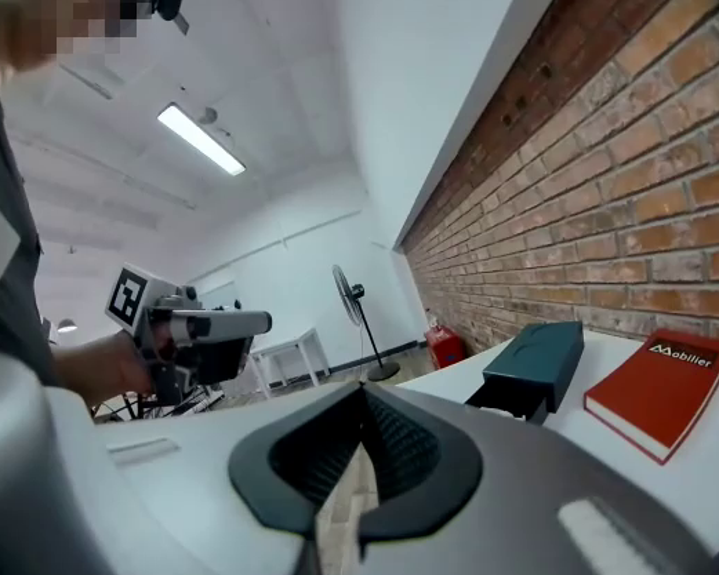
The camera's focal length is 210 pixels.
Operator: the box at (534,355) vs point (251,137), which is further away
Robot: That's point (251,137).
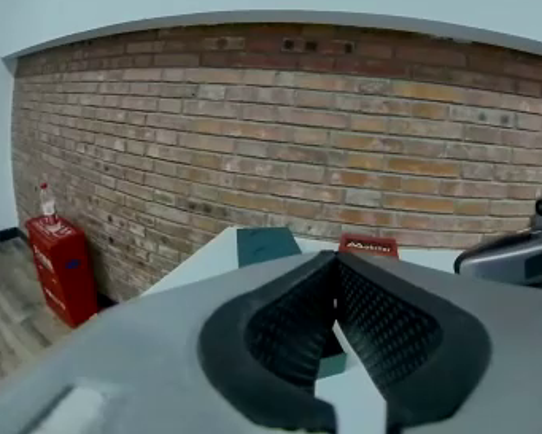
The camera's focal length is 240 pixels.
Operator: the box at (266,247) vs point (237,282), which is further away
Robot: That's the box at (266,247).
